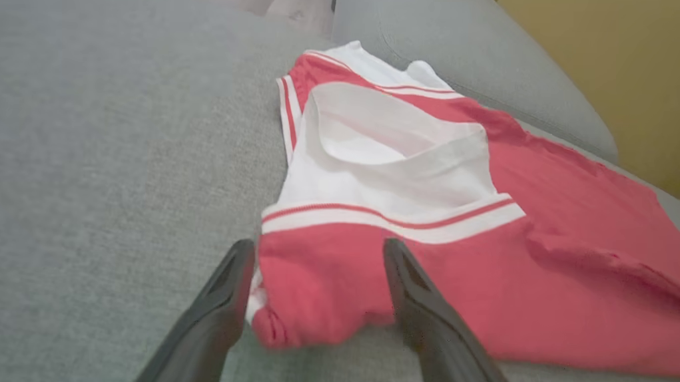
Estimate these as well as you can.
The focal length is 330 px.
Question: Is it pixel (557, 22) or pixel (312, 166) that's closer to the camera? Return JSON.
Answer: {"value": "pixel (312, 166)"}

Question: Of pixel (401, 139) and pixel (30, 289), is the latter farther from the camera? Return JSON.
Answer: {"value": false}

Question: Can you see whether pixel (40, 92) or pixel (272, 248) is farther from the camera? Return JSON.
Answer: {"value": "pixel (40, 92)"}

